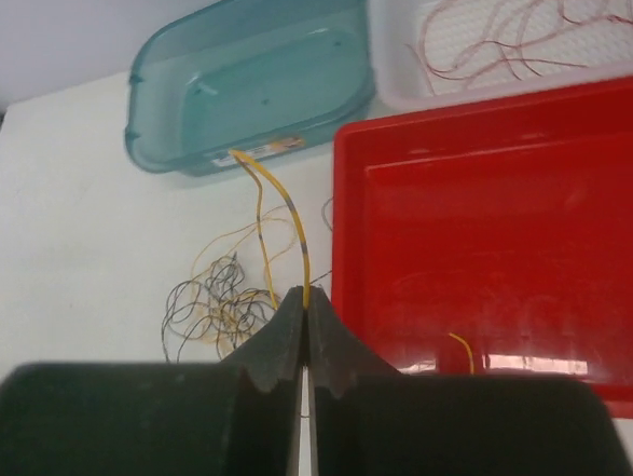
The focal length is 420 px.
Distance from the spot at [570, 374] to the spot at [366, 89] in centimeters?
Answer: about 35.8 cm
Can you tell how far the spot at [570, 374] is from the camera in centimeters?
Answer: about 39.3 cm
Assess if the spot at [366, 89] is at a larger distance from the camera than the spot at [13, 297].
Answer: no
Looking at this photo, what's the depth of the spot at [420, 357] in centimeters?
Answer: about 44.1 cm
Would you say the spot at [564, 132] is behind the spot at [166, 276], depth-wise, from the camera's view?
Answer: no
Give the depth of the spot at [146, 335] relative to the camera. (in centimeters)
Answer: about 56.8 cm
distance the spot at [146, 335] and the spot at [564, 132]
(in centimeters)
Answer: about 56.4 cm
